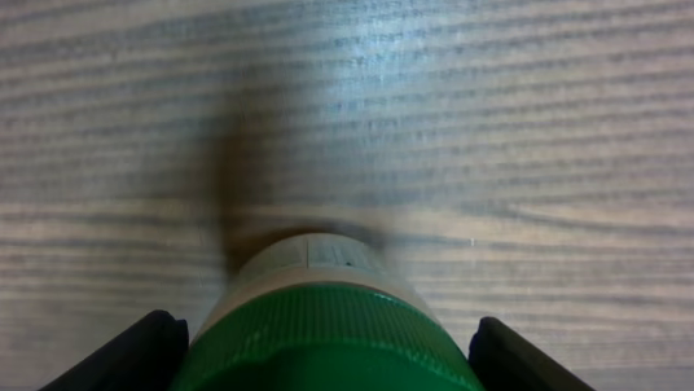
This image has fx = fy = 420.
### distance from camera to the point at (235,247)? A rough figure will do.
15 cm.

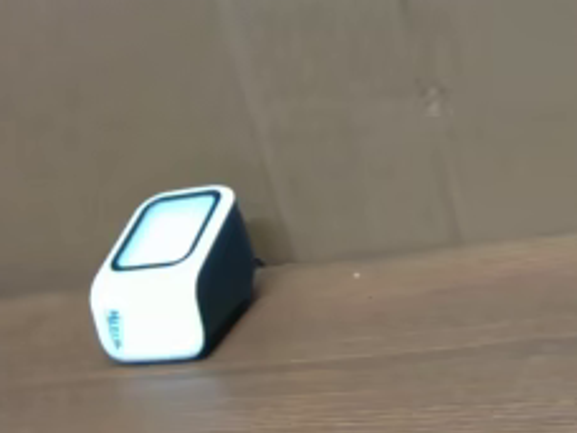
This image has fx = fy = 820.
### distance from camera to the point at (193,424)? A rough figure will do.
51 cm.

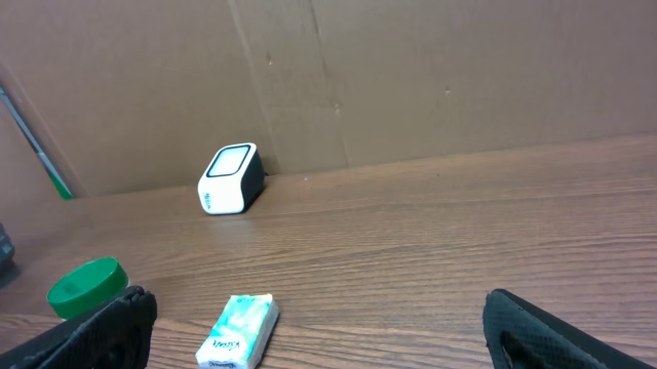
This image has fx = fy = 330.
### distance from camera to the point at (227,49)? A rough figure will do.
61 cm.

